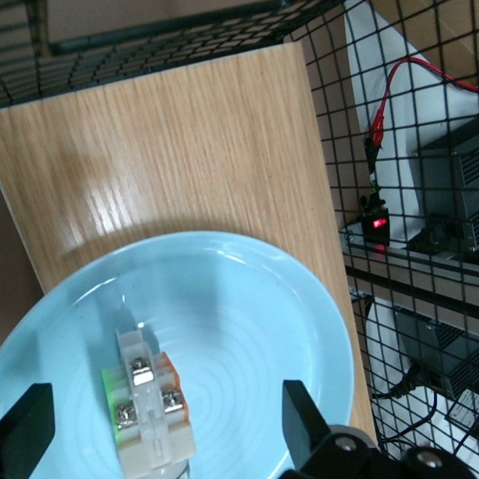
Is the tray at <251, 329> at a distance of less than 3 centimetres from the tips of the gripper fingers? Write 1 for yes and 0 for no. 0
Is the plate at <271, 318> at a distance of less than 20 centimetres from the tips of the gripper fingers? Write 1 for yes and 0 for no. 1
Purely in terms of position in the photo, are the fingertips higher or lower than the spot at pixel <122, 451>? higher
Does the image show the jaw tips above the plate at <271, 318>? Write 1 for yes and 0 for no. 0
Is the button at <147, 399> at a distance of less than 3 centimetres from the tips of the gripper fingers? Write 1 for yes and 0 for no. 1
